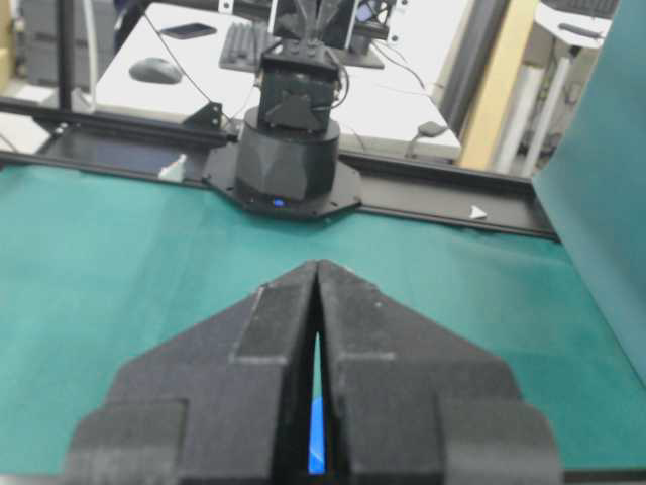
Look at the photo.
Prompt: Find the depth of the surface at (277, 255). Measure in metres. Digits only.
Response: 0.599

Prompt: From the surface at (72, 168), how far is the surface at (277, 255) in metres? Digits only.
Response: 0.255

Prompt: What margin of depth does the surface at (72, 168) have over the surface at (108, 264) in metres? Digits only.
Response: 0.141

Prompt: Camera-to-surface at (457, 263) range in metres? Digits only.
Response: 0.651

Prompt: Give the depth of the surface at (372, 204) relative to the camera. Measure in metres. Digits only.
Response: 0.719

